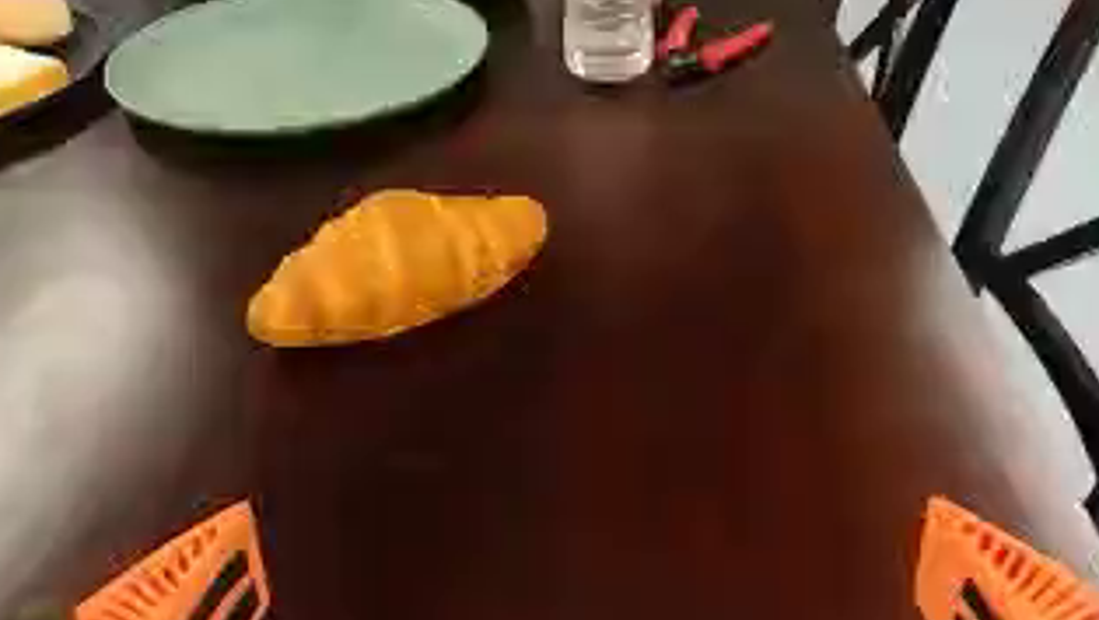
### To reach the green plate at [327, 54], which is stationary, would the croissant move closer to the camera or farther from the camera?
farther

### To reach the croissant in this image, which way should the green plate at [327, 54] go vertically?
down

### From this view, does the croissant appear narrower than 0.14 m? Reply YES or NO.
YES

